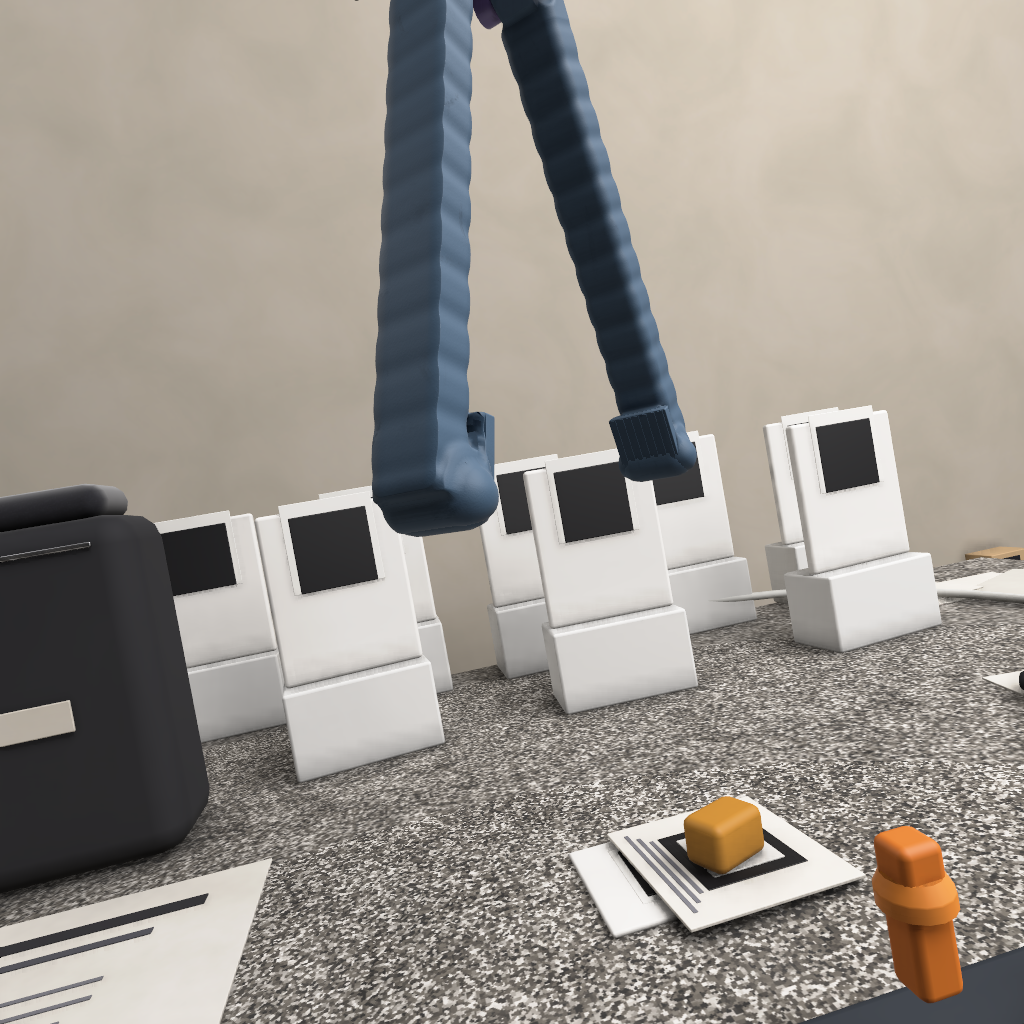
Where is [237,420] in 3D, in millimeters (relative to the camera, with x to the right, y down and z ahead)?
(-702, -234, 1805)

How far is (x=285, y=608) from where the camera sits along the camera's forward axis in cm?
100.0

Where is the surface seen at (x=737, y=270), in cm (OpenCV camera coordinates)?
(65.7, -70.4, 205.7)

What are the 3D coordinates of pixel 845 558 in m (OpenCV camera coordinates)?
(0.550, 0.077, 1.164)

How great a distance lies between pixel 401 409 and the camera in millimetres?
261

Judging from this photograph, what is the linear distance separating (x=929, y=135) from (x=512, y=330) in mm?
1466

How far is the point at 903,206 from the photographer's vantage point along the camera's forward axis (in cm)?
215.8

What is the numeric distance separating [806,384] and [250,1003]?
80.28 inches

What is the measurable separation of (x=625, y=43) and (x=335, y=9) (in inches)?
31.44

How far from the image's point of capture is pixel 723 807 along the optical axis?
0.590m

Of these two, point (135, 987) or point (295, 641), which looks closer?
point (135, 987)

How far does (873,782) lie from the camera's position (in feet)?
2.276

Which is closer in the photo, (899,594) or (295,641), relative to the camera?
(295,641)

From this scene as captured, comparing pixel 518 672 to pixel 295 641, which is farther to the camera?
pixel 518 672

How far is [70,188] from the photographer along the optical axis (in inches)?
68.41

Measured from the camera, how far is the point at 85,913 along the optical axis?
705 millimetres

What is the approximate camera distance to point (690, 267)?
2031 millimetres

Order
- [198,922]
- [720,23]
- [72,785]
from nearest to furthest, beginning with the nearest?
[198,922] < [72,785] < [720,23]

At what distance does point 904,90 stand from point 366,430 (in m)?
1.939

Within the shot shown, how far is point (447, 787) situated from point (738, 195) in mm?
1887

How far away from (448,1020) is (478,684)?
0.847m

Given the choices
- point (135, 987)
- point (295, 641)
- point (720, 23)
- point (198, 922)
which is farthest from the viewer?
point (720, 23)

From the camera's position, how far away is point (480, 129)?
192.3cm
